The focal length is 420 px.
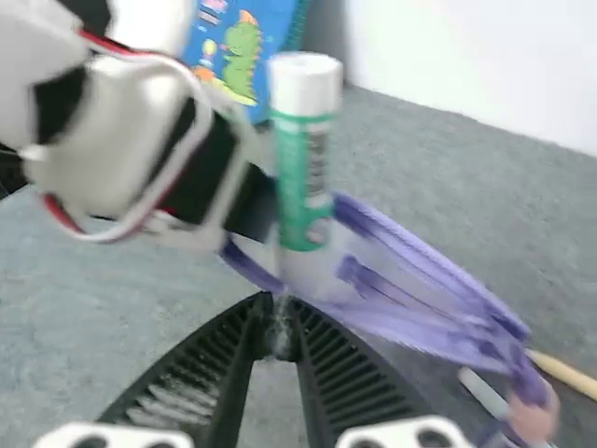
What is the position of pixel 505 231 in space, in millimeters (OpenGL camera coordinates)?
(174, -6, -372)

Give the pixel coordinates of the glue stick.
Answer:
(303, 159)

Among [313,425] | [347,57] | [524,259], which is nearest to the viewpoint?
[313,425]

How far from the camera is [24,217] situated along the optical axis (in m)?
0.506

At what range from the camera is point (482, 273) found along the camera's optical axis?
345 millimetres

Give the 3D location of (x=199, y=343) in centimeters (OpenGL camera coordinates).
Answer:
(-2.6, -2.9, -10.3)

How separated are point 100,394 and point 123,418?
295 millimetres

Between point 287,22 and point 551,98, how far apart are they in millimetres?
303

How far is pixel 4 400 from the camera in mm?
336

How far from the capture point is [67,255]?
44.5 centimetres

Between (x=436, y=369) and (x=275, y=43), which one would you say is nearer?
(x=436, y=369)

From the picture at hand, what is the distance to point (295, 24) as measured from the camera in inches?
19.95

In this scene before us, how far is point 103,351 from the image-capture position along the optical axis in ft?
1.160

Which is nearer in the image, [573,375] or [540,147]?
[573,375]

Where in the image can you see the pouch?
(420, 294)

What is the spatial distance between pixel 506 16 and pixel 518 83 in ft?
0.227

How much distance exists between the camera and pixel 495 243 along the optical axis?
365 mm

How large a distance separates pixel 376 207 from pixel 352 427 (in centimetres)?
35.0

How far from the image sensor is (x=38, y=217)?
501 millimetres
